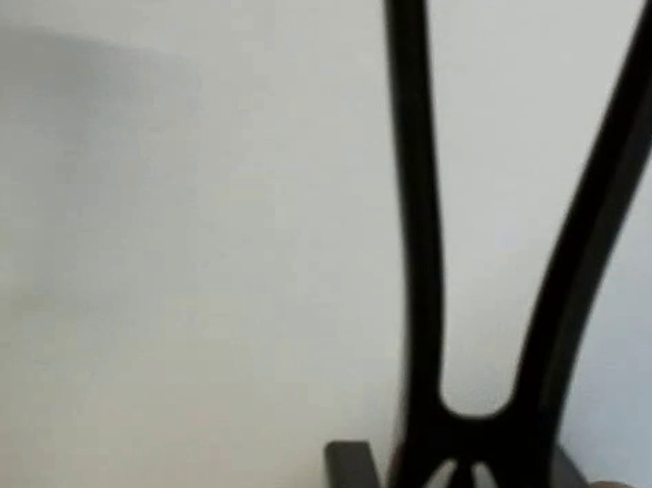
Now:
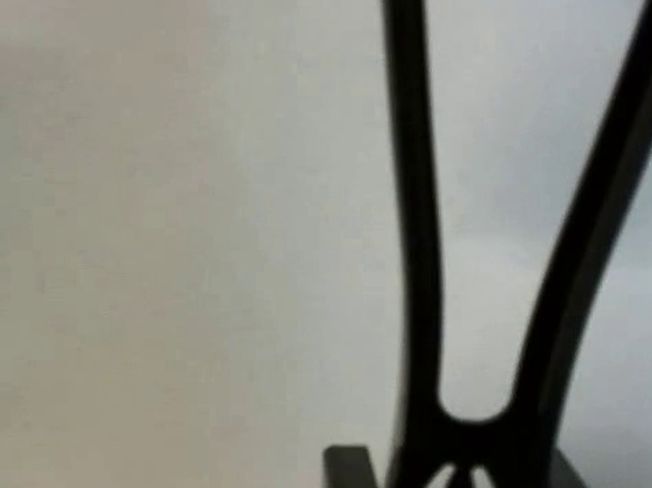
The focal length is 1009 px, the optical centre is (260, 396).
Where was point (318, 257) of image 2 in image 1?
[342, 235]
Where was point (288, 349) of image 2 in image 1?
[311, 299]
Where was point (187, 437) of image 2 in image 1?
[230, 354]
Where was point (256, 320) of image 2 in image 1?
[292, 274]
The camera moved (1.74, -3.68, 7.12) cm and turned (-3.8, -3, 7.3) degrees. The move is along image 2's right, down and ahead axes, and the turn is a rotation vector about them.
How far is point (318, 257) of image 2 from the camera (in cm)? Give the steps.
Match in image 1: (342, 235)
Lens distortion: small
With the camera's turn undone = (342, 235) rotated by (3.8, 3, -7.3) degrees = (371, 152)
Parallax in y = 152 - 257 = -105 px
Pixels from centre = 152 - 396 = -244 px
Depth = (focal length × move down - pixels from centre × move ahead) / parallax = (1009 × (-3.68) - (-244) × 7.12) / (-105) = (-3713.12 - (-1737.28)) / (-105) = -1975.84 / (-105) = 18.8 cm
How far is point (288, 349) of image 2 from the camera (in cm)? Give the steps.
Match in image 1: (311, 299)
Lens distortion: small
With the camera's turn undone = (311, 299) rotated by (3.8, 3, -7.3) degrees = (347, 221)
Parallax in y = 221 - 349 = -128 px
Pixels from centre = 221 - 396 = -175 px
Depth = (focal length × move down - pixels from centre × move ahead) / parallax = (1009 × (-3.68) - (-175) × 7.12) / (-128) = (-3713.12 - (-1246)) / (-128) = -2467.12 / (-128) = 19.3 cm
